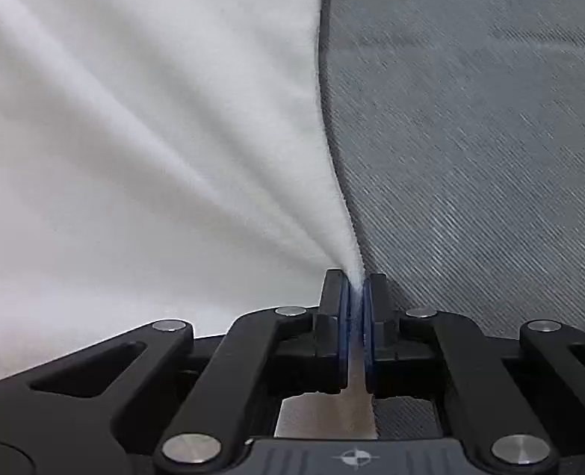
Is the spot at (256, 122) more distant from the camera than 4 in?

yes

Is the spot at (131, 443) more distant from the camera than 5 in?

no

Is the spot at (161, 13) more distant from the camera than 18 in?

no

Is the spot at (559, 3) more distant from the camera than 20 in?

no

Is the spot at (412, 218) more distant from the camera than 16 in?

no

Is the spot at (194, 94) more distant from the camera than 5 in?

yes

